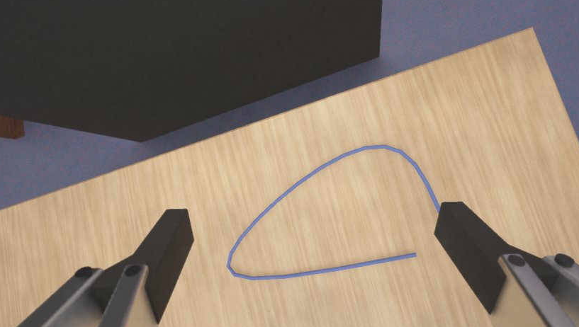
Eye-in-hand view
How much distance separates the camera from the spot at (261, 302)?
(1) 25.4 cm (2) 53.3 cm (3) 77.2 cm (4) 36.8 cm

(1) 25.4 cm

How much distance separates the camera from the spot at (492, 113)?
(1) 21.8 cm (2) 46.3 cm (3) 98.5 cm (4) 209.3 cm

(1) 21.8 cm

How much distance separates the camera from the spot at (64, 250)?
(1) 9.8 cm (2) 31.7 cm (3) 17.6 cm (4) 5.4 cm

(2) 31.7 cm

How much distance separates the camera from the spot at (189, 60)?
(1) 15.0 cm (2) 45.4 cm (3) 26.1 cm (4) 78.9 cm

(4) 78.9 cm

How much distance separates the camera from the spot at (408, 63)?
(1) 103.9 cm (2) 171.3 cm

(1) 103.9 cm

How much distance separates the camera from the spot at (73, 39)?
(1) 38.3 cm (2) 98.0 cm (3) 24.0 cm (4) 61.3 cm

(4) 61.3 cm

